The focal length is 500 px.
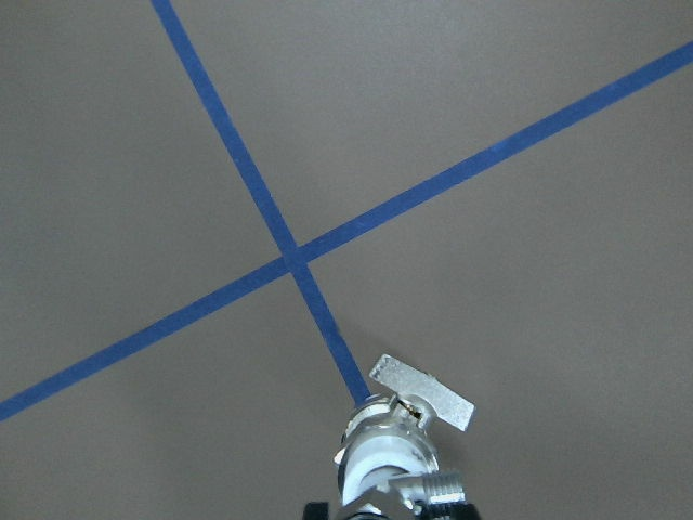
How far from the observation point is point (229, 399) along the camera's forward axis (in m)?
0.28

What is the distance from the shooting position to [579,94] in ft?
0.87

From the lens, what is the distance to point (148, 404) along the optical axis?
0.28 m

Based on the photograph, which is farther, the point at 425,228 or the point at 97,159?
the point at 97,159

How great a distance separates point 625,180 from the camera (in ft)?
0.85

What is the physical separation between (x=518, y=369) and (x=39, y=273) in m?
0.28

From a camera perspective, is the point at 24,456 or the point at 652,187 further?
the point at 24,456

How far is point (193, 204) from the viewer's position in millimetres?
284

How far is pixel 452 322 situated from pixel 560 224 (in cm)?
7.7

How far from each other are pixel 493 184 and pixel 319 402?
151 millimetres

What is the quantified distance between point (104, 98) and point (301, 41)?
4.72 inches

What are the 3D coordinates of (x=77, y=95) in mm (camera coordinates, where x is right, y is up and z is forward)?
(-158, 95, 293)

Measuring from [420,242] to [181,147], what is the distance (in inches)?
5.75

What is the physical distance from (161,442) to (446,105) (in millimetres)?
245

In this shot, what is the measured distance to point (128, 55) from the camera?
0.29 meters

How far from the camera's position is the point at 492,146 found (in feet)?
0.88

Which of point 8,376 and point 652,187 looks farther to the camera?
point 8,376

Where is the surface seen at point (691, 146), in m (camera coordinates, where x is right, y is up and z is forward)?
(0.178, 0.058, 0.258)

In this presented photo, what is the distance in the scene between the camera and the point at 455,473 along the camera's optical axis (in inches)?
6.56

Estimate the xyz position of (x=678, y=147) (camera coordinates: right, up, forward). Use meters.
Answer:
(0.172, 0.057, 0.258)

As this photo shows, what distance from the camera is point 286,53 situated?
281mm
